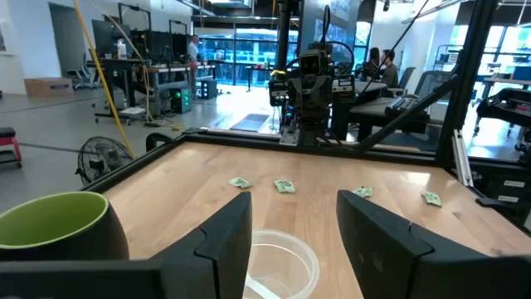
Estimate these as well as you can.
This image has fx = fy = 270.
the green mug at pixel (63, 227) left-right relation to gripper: left
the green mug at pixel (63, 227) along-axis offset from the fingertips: 12.3 centimeters
